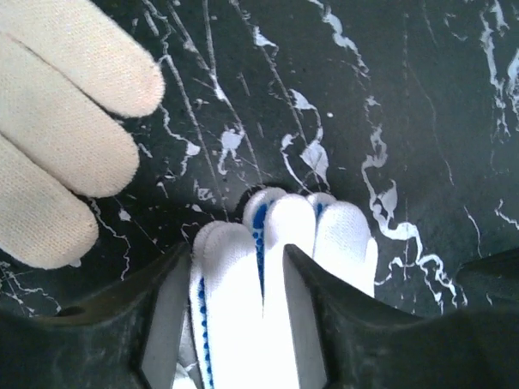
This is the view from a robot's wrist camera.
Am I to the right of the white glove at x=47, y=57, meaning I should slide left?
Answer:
yes
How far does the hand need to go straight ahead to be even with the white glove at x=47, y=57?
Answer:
about 2.9 centimeters
